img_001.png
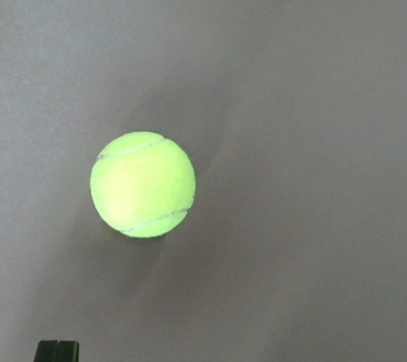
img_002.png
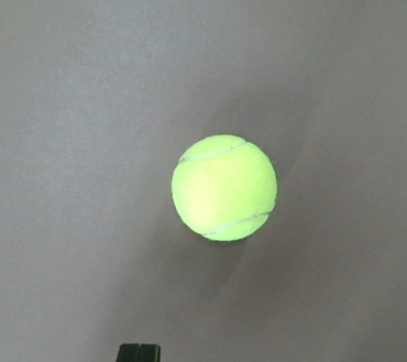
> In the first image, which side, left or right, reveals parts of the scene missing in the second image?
right
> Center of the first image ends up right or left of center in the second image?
right
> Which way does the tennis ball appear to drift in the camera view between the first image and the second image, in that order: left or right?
right
